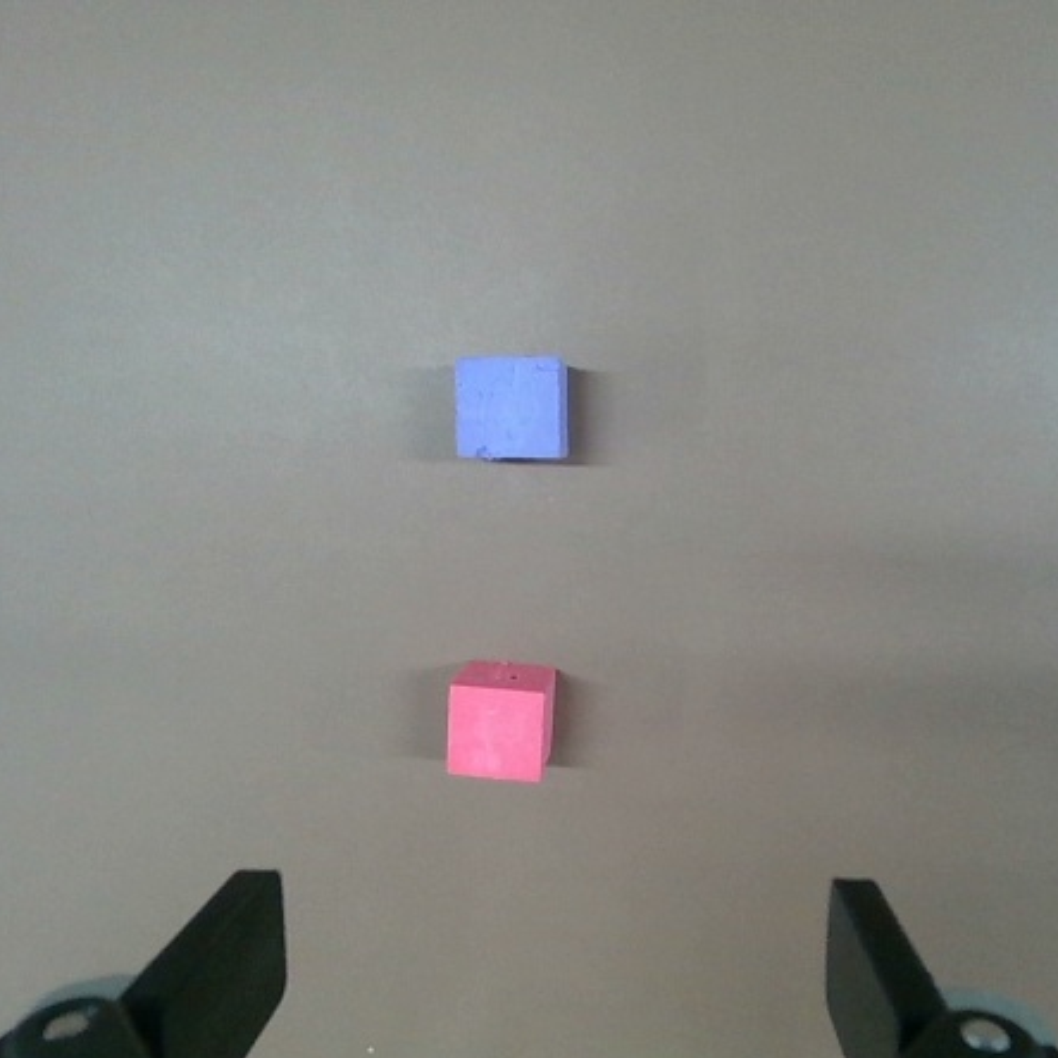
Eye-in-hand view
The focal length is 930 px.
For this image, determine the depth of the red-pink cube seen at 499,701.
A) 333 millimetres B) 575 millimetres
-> B)
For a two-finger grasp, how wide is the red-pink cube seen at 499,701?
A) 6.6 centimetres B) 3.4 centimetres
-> A)
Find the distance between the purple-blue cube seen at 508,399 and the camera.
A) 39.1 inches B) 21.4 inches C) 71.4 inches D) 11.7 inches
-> B)
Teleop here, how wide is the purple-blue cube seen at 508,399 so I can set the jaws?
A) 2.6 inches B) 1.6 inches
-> A)
